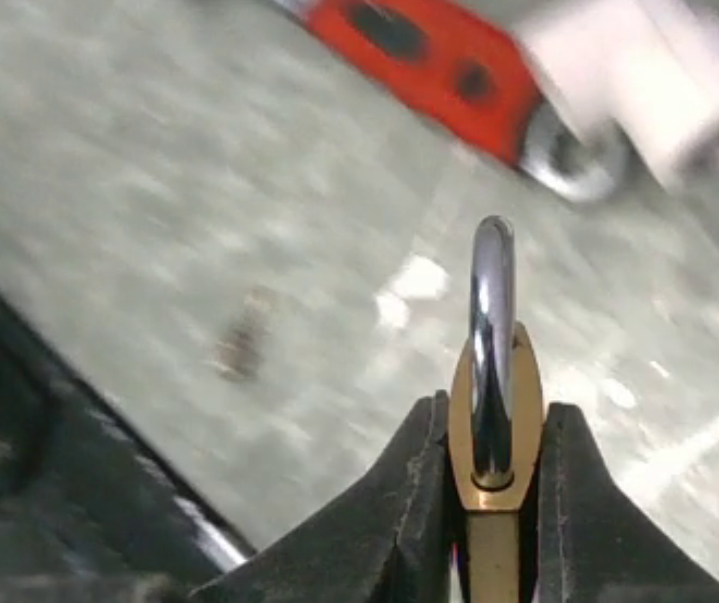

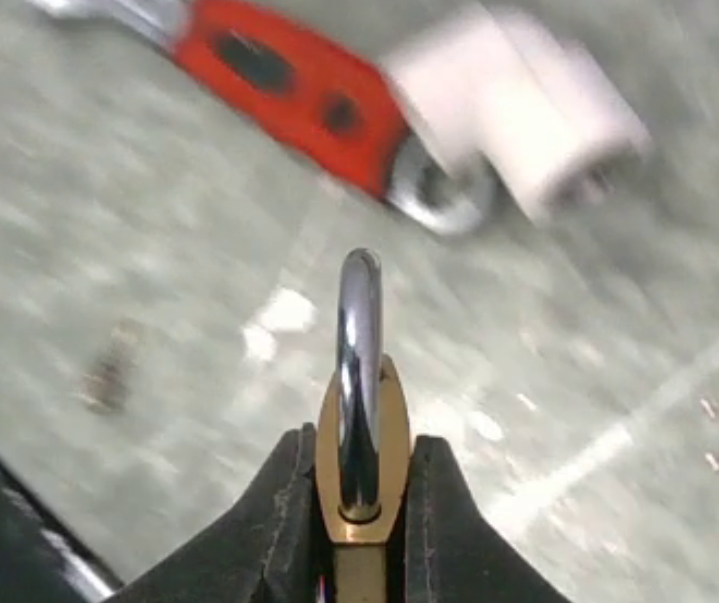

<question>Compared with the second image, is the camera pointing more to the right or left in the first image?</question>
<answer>left</answer>
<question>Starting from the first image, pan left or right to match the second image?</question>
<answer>right</answer>
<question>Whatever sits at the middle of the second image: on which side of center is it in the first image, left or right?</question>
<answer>right</answer>
